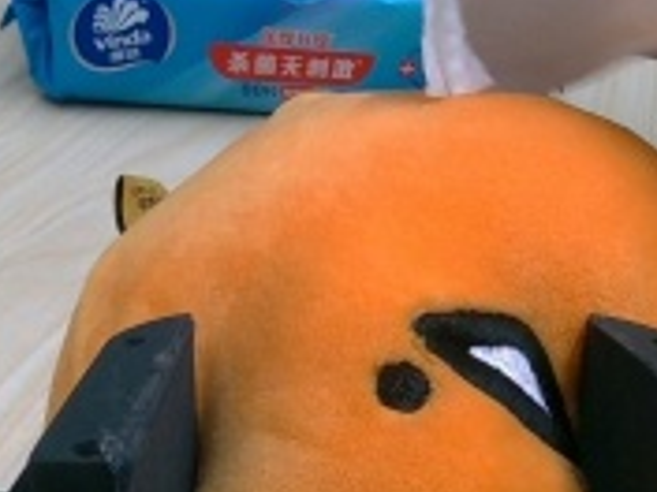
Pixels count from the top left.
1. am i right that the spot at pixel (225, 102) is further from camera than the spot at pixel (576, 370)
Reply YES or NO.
YES
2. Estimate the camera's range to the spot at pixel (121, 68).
29.6 centimetres
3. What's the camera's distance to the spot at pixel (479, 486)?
8.2 centimetres
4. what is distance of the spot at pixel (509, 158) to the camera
10.2 centimetres
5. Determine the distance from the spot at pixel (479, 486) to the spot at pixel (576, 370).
1.9 centimetres
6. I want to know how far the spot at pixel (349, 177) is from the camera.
10.1 centimetres
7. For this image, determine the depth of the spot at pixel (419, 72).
31.2 centimetres
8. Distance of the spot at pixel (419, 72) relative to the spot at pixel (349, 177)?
22.0 centimetres
